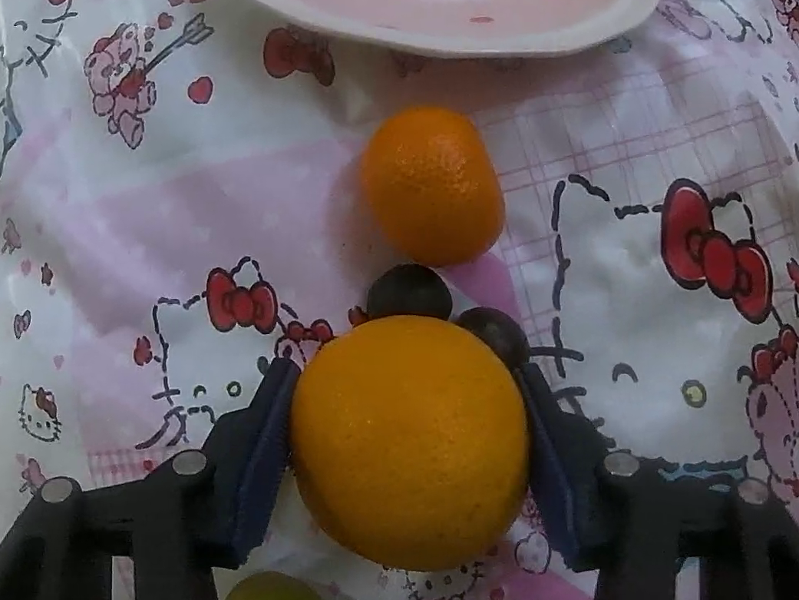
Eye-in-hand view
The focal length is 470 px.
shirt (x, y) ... Not in frame
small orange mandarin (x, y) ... <432, 183>
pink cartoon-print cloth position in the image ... <671, 235>
